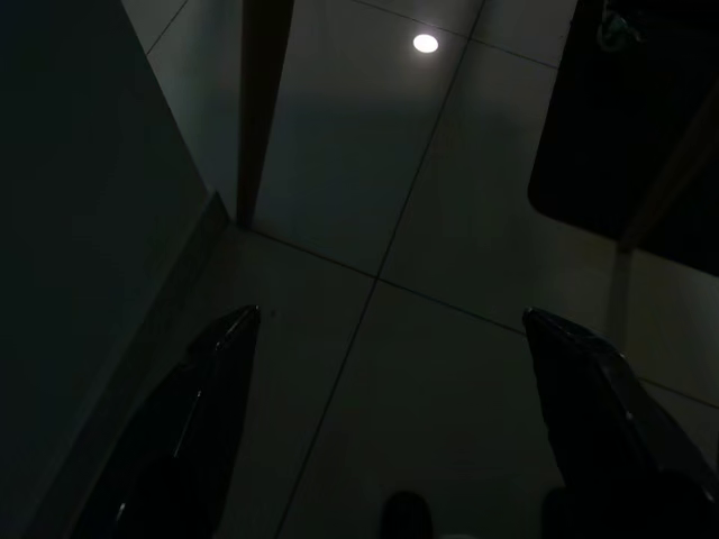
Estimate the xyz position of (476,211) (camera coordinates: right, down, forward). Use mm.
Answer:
(211, -105, 850)

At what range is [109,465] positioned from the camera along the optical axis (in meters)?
0.065

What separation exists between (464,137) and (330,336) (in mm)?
474

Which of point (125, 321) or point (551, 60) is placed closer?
point (125, 321)

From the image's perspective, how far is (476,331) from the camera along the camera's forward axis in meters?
0.764

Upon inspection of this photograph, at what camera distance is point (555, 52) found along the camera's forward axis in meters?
0.985

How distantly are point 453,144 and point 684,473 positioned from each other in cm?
88.6

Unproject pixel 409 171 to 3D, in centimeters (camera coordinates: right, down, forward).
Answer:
(8.8, -18.4, 87.1)

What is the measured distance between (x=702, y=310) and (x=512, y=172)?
1.364 feet

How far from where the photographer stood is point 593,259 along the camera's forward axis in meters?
0.830

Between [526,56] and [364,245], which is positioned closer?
[364,245]

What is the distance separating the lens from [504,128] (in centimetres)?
91.3

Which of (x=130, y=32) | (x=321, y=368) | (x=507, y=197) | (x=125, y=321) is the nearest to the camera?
(x=130, y=32)

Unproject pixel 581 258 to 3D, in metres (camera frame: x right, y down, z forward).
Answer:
(0.396, -0.017, 0.829)

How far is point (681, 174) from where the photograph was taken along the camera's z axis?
65.7cm

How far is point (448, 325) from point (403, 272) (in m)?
0.117

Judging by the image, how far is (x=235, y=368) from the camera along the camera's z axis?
92 millimetres

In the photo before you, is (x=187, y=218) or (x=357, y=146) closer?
(x=187, y=218)

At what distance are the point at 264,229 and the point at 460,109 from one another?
46.2 centimetres

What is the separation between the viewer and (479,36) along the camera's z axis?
0.990m

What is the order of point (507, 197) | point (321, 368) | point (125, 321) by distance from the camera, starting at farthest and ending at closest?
point (507, 197) > point (321, 368) > point (125, 321)

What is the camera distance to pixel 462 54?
0.971 m

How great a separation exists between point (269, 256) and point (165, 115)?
0.323 metres
